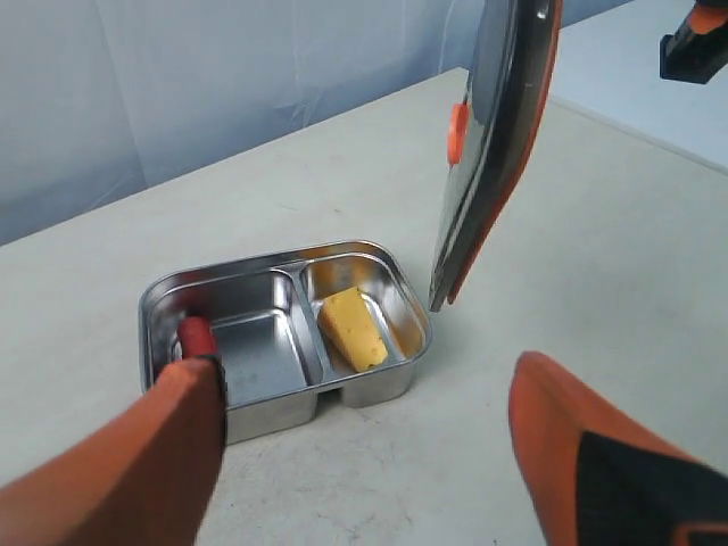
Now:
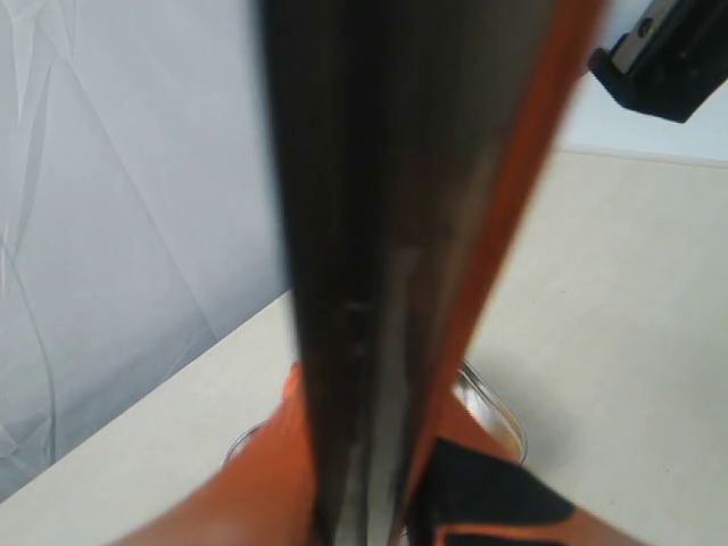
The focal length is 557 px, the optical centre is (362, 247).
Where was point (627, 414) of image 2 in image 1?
[520, 336]
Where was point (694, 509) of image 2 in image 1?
hidden
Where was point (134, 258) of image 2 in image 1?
[78, 75]
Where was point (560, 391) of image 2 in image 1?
[469, 305]
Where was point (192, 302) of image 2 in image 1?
[131, 139]
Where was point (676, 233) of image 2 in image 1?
[608, 194]
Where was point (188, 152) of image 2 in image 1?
out of view
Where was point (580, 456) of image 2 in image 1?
[471, 361]
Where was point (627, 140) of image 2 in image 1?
[592, 98]
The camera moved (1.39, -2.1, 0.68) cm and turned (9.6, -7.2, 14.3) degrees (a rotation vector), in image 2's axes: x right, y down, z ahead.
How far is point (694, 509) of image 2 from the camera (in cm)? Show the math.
Same point in image 1: hidden, so can't triangulate
Depth by eye ≈ 39.4 cm
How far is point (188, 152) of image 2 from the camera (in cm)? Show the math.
Same point in image 1: out of view, so can't triangulate
Depth by eye ≈ 65.8 cm
